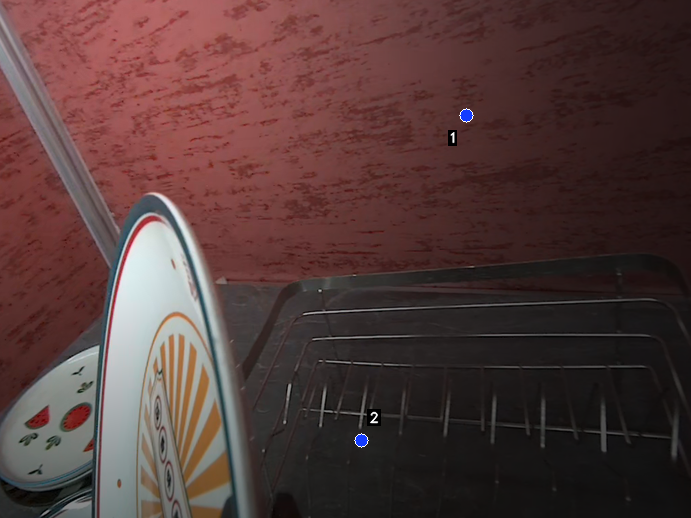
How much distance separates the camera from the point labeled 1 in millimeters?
about 491 millimetres

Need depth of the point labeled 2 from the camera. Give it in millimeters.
about 434 millimetres

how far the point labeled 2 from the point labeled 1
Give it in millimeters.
about 313 millimetres

